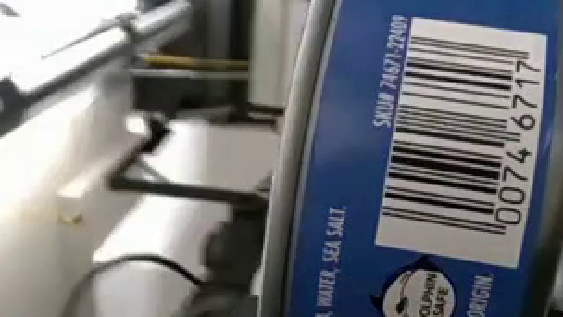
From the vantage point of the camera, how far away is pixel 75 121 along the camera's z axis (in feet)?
12.671

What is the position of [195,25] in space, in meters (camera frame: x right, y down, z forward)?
(-0.596, -0.928, 4.413)

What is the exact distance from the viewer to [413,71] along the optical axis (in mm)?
75

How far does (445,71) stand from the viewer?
0.075 meters

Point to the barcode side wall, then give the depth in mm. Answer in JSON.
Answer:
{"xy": [460, 154], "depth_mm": 72}

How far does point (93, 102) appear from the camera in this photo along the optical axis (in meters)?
4.046

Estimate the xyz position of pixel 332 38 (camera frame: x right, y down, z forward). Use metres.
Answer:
(0.007, -0.015, 0.078)

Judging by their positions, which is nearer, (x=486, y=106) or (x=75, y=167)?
(x=486, y=106)

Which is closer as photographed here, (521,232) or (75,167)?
(521,232)

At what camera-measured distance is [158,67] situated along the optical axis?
444.5 centimetres

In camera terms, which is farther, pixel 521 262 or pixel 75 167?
pixel 75 167

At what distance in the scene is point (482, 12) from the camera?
78 millimetres

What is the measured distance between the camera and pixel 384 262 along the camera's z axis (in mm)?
72

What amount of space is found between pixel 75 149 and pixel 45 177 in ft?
1.051

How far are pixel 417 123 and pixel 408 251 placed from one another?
0.051ft

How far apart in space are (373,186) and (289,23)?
4.298 meters

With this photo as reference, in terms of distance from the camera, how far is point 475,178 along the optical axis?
0.071 meters

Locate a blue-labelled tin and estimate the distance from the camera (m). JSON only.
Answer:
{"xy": [425, 212], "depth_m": 0.072}

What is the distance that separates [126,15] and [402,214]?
404.3 cm
